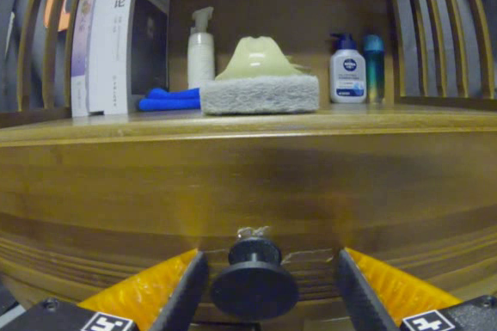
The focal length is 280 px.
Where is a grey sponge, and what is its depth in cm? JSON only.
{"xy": [253, 95], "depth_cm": 14.9}
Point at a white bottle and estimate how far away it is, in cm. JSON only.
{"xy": [199, 43], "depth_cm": 40.6}
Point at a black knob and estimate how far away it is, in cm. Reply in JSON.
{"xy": [253, 288], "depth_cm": 10.1}
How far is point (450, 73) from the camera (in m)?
0.32
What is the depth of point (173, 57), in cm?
45.3
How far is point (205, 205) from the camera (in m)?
0.13
